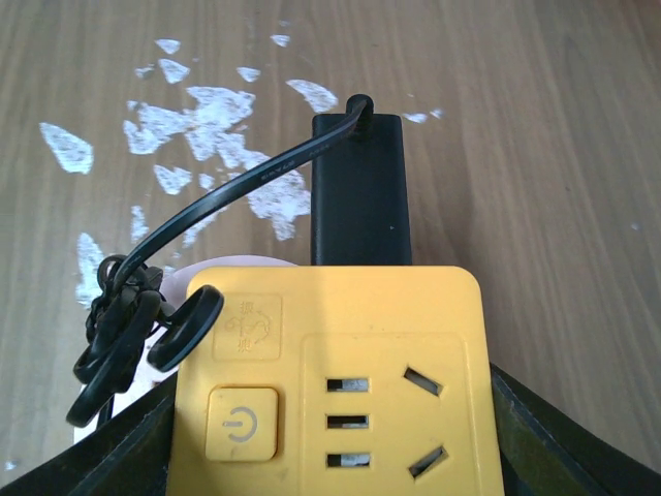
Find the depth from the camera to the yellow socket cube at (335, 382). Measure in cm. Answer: About 8cm from the camera.
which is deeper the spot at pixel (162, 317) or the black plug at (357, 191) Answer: The black plug at (357, 191).
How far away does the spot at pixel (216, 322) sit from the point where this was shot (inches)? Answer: I'd say 3in.
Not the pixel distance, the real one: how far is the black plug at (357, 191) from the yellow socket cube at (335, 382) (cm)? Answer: Close to 5cm.
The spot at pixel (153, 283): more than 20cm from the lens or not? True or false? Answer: false
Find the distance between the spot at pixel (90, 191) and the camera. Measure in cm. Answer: It's about 18cm away.
